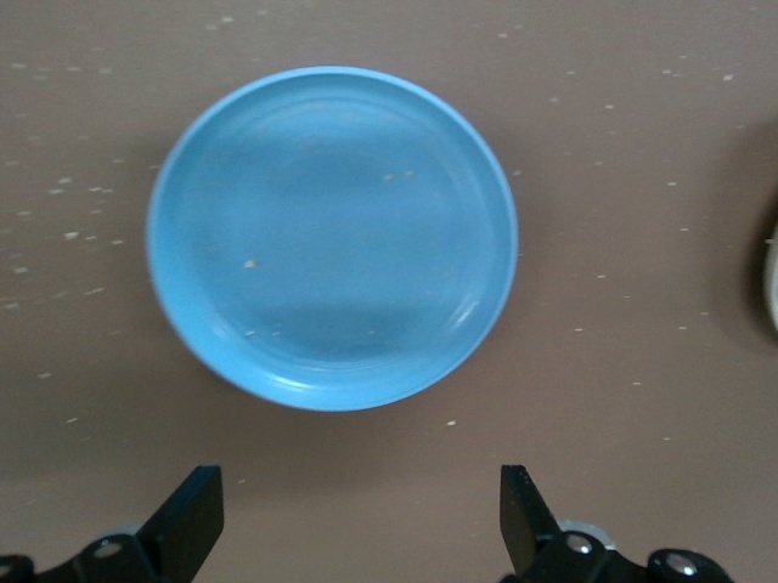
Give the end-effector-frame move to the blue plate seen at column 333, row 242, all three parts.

2 cm to the left, 8 cm up, 12 cm forward

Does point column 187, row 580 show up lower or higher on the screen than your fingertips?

lower

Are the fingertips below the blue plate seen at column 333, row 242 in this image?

yes

